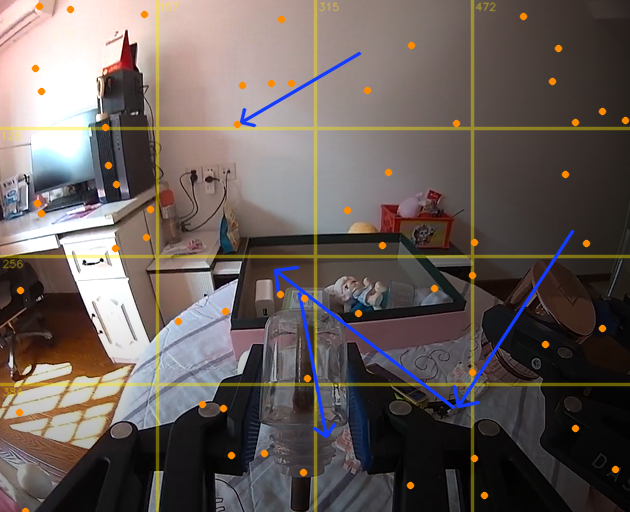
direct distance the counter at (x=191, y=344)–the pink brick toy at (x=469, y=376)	31.7 centimeters
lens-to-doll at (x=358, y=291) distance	37.6 centimeters
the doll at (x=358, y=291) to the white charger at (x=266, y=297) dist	11.8 centimeters
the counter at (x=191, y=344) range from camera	32.8 centimeters
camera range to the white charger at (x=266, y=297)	36.0 centimeters
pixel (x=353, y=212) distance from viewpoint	149.8 centimeters
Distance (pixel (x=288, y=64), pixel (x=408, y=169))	79.1 centimeters
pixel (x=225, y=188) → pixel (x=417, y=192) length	98.0 centimeters
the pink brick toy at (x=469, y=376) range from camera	25.5 centimeters
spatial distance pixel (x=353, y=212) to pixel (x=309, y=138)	43.0 centimeters
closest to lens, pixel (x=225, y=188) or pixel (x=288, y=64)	pixel (x=288, y=64)
